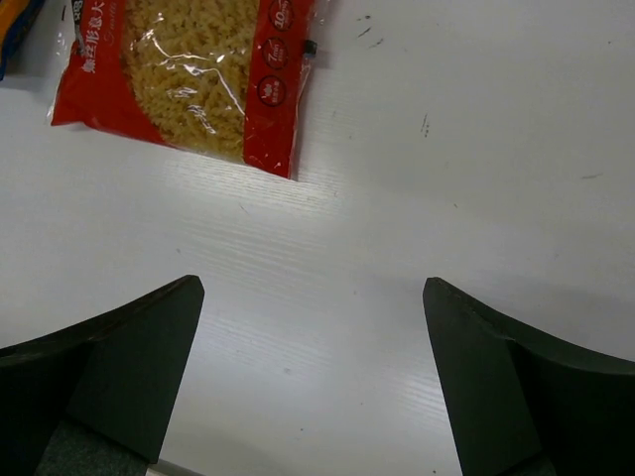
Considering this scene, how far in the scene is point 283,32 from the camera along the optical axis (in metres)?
0.278

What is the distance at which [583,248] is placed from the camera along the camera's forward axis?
0.274 meters

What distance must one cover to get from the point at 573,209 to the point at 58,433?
0.308 m

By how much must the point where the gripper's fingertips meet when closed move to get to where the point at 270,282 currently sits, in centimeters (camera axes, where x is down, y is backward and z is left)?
(2.0, -17.7, 4.1)

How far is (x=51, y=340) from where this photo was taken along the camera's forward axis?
0.085 m

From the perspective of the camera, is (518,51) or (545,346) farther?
(518,51)

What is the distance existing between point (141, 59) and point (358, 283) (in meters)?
0.241

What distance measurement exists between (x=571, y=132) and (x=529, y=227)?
7.3 cm

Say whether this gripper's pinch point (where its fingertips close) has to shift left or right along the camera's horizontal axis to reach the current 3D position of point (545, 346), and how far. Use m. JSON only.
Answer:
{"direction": "right", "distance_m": 0.052}

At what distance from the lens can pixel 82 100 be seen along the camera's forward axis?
0.319m

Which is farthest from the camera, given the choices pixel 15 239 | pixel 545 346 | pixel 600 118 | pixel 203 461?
pixel 15 239

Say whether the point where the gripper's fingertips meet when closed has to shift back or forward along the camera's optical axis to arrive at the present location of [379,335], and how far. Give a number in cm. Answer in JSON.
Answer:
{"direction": "forward", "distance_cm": 15.9}

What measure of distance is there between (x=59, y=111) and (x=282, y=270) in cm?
23.8

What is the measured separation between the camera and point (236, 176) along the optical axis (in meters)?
0.328

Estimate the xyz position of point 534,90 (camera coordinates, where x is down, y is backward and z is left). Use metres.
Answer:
(-0.104, -0.276, -0.149)

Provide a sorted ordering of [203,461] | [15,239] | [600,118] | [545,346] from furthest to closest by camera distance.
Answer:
[15,239], [203,461], [600,118], [545,346]

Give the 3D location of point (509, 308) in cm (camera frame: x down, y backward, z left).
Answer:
(5.4, -28.5, -13.5)

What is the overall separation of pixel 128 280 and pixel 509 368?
1.158 feet

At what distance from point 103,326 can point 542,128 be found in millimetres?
294

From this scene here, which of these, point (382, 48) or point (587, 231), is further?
point (382, 48)

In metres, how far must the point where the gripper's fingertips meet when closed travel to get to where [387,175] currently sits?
0.174

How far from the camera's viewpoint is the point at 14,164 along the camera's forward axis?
379mm

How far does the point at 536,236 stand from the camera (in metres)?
0.280

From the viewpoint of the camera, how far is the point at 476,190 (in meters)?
0.288

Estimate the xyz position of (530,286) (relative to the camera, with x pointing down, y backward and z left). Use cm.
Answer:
(3.7, -28.2, -14.9)

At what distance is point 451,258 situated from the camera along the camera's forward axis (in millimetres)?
293

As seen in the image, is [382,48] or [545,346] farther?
[382,48]
